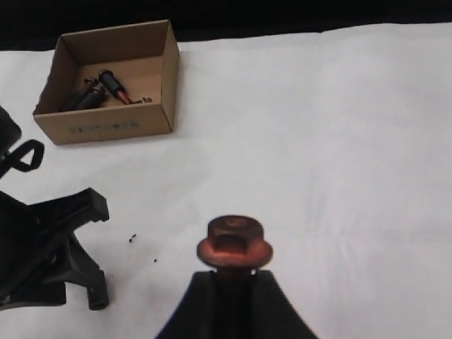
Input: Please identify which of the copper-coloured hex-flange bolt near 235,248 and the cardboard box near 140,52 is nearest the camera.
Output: The copper-coloured hex-flange bolt.
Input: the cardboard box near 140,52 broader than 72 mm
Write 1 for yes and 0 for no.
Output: 1
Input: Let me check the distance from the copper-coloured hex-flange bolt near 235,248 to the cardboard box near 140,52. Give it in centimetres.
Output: 50.4 cm.
